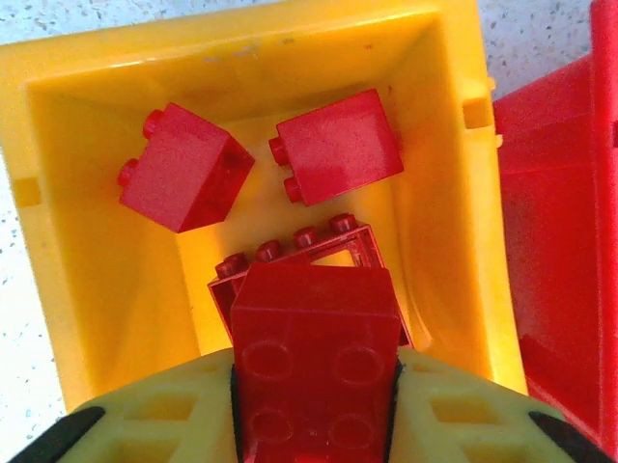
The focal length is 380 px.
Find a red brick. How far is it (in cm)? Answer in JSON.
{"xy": [314, 356], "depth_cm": 7.0}
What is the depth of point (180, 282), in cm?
16.3
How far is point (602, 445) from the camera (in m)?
0.11
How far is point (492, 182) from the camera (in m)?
0.09
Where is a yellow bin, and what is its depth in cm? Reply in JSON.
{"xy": [97, 289], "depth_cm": 10.2}
